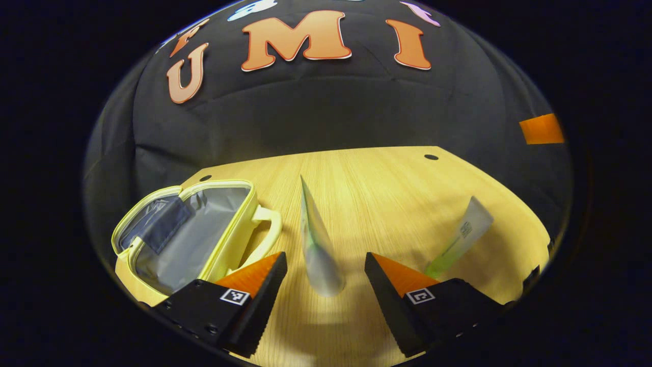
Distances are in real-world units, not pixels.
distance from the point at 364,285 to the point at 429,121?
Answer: 0.715 meters
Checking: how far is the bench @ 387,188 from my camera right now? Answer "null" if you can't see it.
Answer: 0.345 meters
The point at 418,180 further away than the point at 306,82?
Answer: No
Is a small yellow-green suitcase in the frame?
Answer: Yes
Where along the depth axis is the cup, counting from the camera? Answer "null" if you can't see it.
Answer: null
